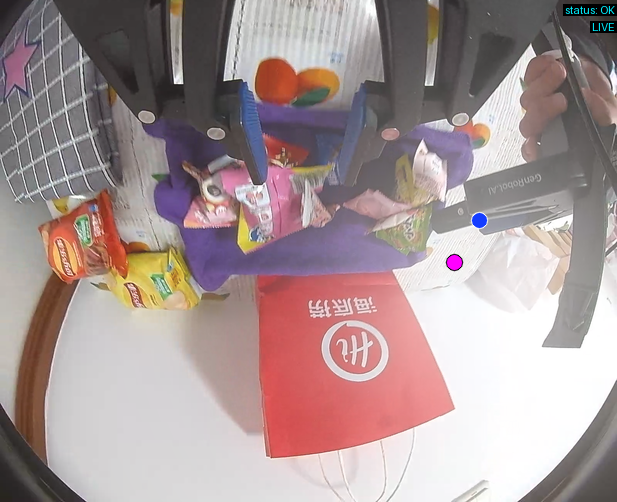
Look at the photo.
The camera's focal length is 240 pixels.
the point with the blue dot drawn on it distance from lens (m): 0.13
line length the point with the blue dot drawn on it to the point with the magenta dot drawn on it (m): 0.38
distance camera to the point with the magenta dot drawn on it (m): 0.43
